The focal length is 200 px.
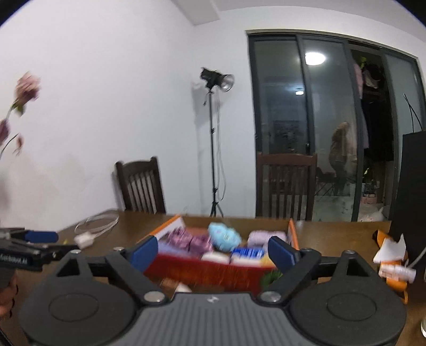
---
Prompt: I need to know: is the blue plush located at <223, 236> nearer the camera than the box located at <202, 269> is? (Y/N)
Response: N.

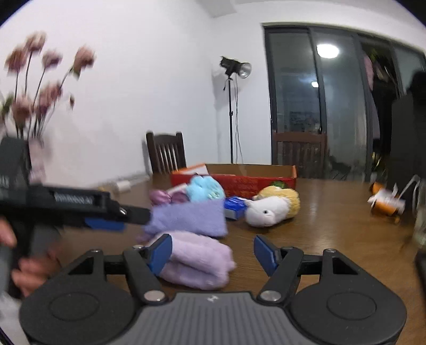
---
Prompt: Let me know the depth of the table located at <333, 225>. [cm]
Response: 32

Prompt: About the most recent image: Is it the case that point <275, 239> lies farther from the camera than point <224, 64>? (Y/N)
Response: N.

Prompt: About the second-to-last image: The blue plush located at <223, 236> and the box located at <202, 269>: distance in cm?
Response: 15

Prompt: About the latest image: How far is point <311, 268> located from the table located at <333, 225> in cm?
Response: 30

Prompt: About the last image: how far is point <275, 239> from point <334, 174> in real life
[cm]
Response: 209

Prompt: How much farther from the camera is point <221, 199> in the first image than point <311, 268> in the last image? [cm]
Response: 201

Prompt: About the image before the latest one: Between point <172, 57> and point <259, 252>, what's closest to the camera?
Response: point <259, 252>

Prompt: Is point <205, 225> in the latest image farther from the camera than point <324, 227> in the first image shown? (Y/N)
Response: N.

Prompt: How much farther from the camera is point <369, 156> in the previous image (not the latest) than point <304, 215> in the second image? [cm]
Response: 145

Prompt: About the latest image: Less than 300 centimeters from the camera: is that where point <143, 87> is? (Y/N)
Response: Y.

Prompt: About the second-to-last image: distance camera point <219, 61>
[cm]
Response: 177

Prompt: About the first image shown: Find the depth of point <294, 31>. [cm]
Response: 147

